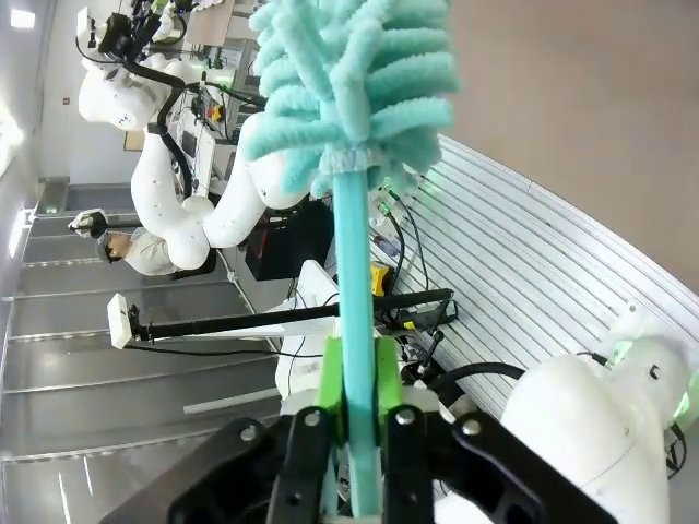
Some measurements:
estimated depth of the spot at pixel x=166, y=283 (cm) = 376
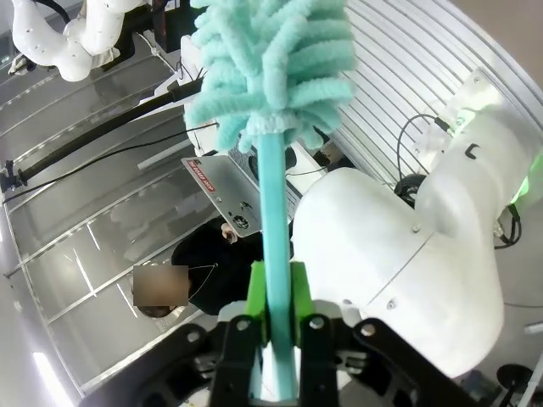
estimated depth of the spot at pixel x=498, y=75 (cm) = 36
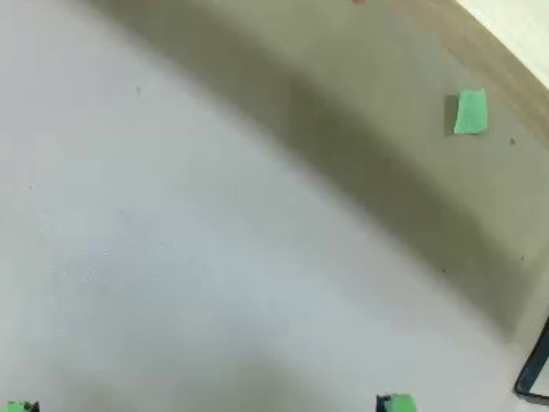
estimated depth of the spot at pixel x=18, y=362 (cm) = 22
